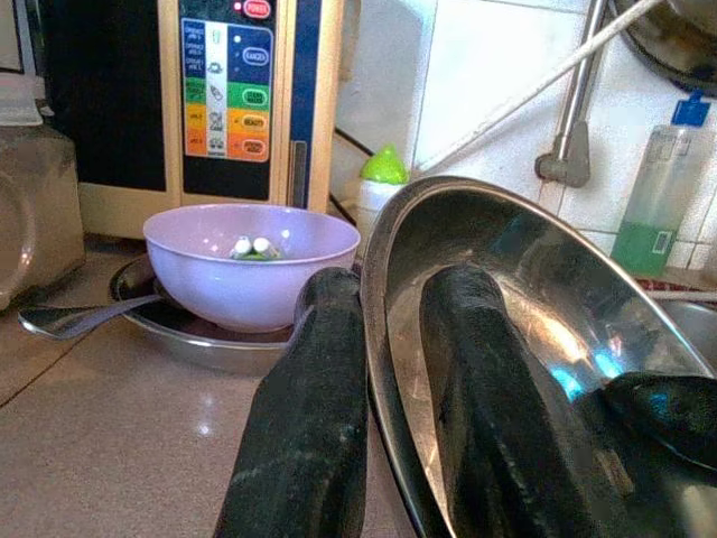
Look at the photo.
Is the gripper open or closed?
Open, around the basin's rim
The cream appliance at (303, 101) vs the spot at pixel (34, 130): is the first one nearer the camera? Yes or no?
No
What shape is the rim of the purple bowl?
Round
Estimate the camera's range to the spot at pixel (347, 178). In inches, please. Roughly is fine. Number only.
21
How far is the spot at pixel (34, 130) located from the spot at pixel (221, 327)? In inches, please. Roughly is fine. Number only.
7
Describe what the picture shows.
Two black gripper fingers straddle the rim of a tilted metal basin on a kitchen counter, with a purple bowl on a metal plate, an appliance and a bottle of green liquid behind.
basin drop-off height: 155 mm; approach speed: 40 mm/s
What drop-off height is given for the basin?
The drop-off height given for the basin is 155 mm.
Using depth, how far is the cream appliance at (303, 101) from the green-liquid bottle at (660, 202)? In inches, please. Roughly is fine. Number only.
17
